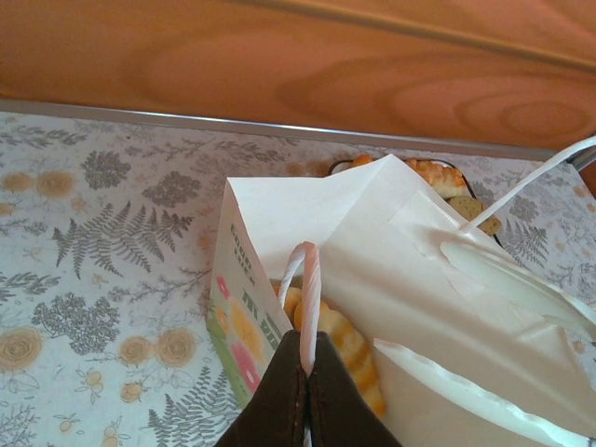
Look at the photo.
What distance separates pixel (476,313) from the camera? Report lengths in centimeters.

25.3

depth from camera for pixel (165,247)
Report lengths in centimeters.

43.9

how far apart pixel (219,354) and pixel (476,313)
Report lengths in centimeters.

25.7

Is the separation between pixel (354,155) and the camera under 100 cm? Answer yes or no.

yes

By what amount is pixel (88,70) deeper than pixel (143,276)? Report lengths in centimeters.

7.2

